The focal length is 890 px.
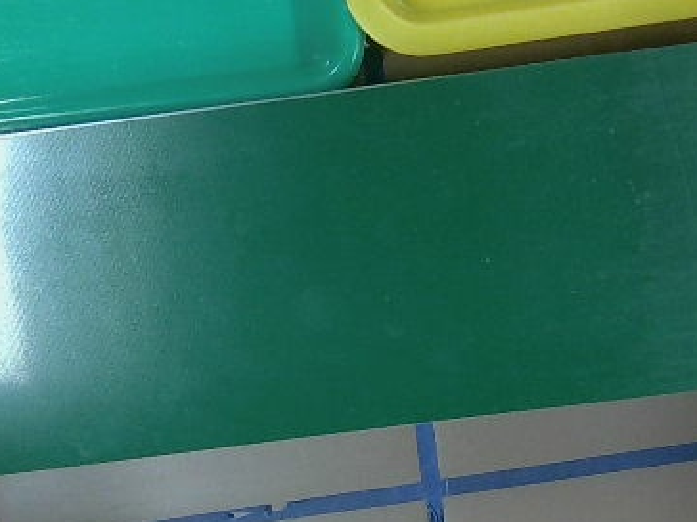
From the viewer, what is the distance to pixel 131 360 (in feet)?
1.283

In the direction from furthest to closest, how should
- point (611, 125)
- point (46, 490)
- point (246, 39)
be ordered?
1. point (46, 490)
2. point (246, 39)
3. point (611, 125)

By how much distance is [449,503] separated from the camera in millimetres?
471

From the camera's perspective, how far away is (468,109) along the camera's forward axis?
38.0 centimetres

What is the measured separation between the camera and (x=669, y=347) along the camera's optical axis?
385 mm

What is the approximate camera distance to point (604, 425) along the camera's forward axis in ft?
1.526

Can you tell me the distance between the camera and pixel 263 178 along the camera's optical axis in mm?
384

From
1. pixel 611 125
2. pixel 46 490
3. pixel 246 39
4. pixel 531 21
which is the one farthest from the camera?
pixel 46 490

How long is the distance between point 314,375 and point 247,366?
30mm

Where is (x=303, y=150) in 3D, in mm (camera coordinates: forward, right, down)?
(382, -19, -47)

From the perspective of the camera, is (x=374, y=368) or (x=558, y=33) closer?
(x=374, y=368)

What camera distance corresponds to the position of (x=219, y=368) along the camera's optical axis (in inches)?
15.37

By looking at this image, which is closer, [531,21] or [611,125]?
[611,125]

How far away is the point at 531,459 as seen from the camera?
468 mm

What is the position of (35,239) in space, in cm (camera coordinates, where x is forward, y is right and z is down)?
(38.8, -13.5, -0.9)

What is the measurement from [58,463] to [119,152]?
14.1cm

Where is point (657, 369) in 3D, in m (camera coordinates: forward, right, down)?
(0.386, 0.135, 0.048)

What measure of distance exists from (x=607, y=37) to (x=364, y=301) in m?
0.176

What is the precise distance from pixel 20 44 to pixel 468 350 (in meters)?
0.263

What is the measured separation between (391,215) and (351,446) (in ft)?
0.480

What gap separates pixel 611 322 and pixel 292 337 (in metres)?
0.139

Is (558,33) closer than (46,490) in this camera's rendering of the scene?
Yes

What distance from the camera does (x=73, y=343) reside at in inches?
15.40
